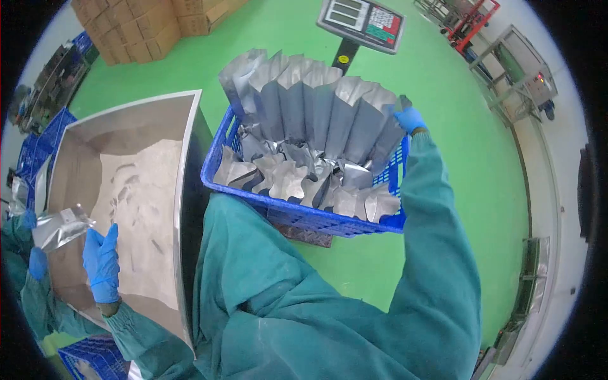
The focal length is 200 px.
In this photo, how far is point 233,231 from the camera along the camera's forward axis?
41.0cm

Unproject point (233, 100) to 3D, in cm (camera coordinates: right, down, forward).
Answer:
(-16.9, -25.2, 46.4)

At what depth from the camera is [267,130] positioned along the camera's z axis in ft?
1.915

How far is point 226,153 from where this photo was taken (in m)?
0.548

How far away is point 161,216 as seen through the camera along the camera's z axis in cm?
76.7

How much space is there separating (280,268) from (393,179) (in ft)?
1.619

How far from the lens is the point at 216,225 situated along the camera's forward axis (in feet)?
1.365

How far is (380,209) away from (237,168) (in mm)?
568

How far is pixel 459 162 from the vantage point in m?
1.173

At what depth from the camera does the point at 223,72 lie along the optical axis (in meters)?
0.410

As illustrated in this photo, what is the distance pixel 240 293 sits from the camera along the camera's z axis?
0.406 meters

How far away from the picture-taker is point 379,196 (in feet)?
2.372

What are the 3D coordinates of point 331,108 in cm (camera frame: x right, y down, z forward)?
(9.6, -23.5, 49.4)

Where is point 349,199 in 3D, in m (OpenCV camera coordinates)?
(0.194, 0.021, 0.695)
